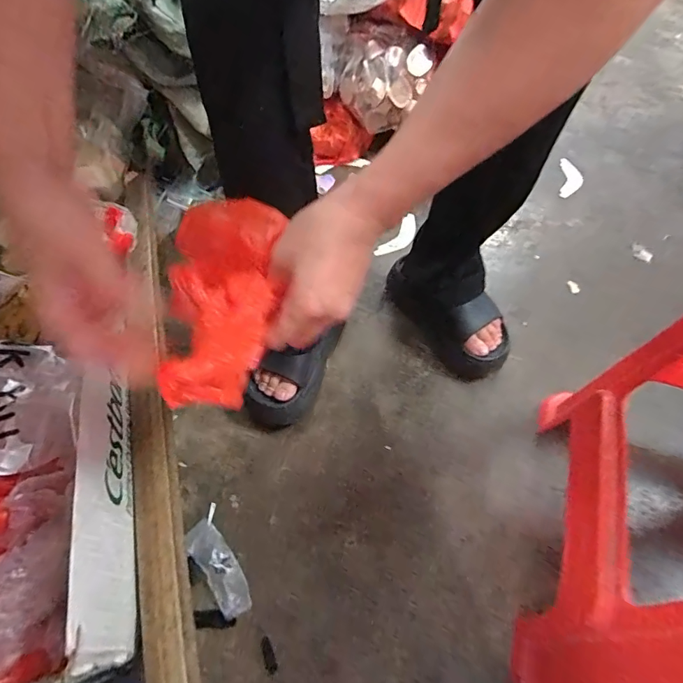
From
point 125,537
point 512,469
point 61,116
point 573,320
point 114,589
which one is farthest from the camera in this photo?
point 573,320

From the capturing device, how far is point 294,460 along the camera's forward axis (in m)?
0.606

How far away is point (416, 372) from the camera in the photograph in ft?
2.238

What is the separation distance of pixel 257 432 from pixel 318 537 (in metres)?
0.171

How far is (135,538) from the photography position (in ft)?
1.361

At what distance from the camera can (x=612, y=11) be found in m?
0.215

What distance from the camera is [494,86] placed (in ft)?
0.799

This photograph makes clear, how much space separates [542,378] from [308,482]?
0.396m

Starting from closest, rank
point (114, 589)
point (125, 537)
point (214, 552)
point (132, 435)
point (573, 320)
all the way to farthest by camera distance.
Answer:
point (114, 589) < point (125, 537) < point (132, 435) < point (214, 552) < point (573, 320)

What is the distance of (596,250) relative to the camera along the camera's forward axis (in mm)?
826

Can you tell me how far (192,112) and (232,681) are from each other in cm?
85.9

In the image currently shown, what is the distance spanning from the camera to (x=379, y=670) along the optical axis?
1.575 feet

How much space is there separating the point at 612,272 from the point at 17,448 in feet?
3.040

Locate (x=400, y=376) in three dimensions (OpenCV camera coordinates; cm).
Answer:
(9.5, 5.6, 68.4)

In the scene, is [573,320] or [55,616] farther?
[573,320]

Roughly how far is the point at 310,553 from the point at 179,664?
0.659 ft

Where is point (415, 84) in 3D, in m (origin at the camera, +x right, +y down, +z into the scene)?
(0.145, -0.505, 0.834)

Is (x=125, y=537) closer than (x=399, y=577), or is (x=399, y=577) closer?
(x=125, y=537)

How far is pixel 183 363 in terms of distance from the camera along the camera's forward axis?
25.5 cm

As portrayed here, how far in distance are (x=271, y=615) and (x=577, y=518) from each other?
0.358 meters

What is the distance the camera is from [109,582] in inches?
14.30

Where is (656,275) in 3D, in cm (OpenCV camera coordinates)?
(58.0, -12.2, 78.1)

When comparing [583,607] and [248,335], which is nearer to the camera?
[248,335]
